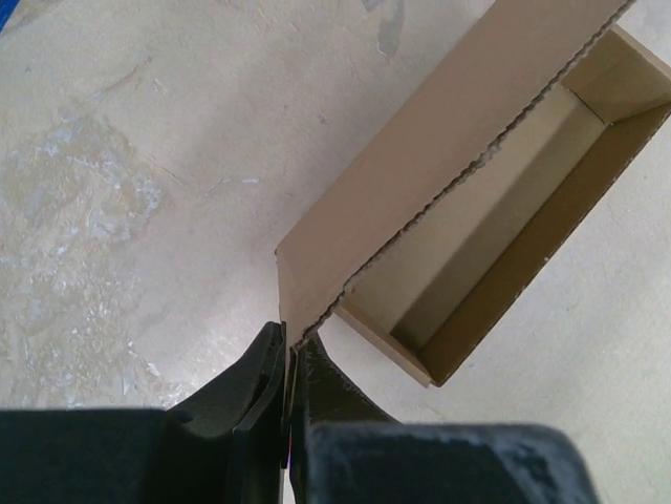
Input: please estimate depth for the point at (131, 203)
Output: 247 mm
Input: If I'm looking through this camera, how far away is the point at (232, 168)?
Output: 253 mm
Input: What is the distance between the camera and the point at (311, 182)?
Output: 257 mm
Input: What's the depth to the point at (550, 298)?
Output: 271 mm
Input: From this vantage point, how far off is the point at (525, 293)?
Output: 270 mm
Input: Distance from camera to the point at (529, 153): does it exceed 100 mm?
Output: yes
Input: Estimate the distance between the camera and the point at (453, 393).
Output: 266 mm
